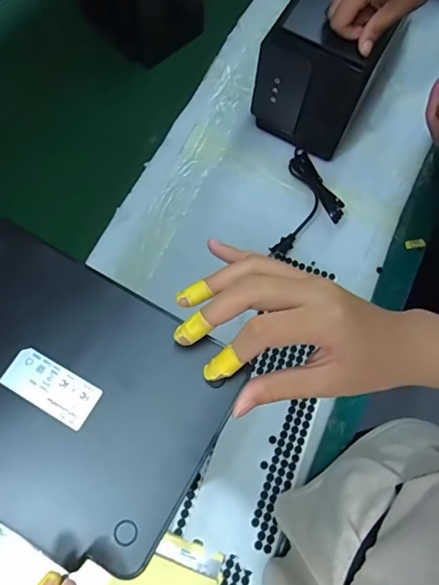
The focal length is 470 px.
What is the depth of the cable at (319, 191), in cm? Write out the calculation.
Edges: (305, 151), (281, 257)
Actual span ≈ 15.6 cm
Span in pixels = √((305 - 281)² + (257 - 151)²) = 109 px
Distance = focal length · actual span / span in pixels = 470 · 15.6 / 109 = 67.3 cm
